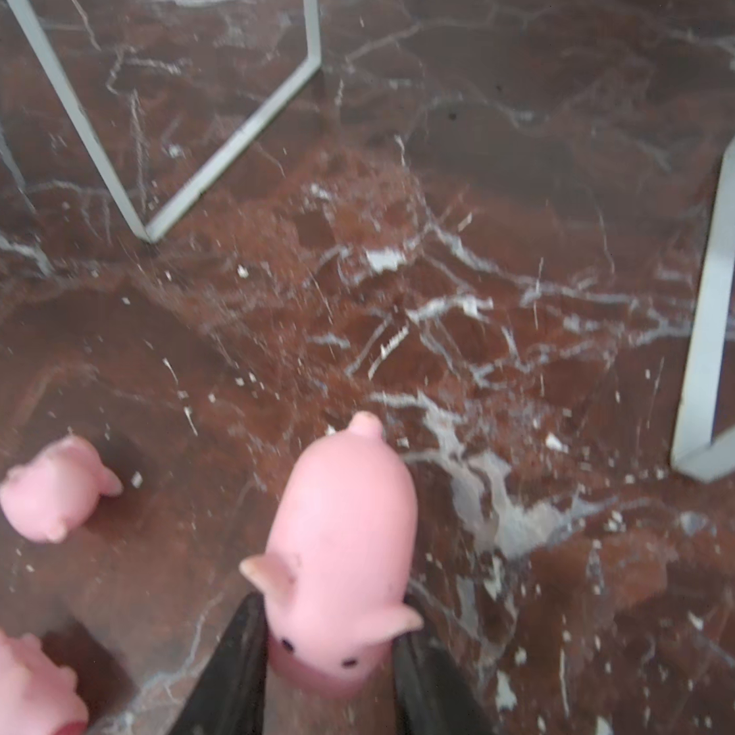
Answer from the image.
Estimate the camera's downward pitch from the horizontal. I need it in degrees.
59

